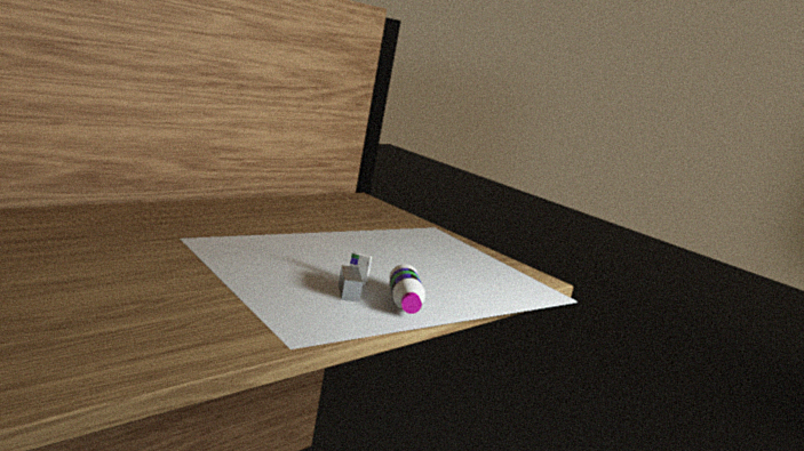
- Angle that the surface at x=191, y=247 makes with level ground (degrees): 1
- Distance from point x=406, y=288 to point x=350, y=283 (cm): 8.4
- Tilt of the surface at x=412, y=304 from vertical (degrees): 0
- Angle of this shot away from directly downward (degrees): 74
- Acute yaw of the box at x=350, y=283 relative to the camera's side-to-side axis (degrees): 80
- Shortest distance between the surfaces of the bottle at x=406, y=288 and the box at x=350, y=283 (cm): 4.7
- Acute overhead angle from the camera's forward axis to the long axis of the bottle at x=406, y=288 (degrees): 10
